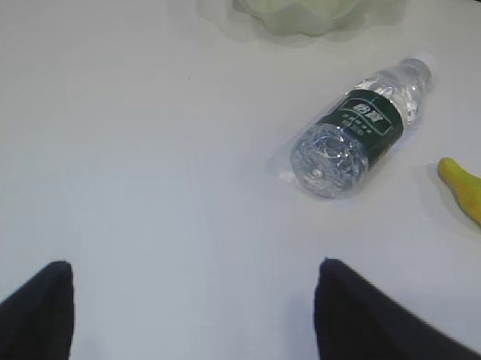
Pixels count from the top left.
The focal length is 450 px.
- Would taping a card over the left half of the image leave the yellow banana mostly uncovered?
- yes
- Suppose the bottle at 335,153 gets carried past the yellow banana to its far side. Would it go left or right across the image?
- right
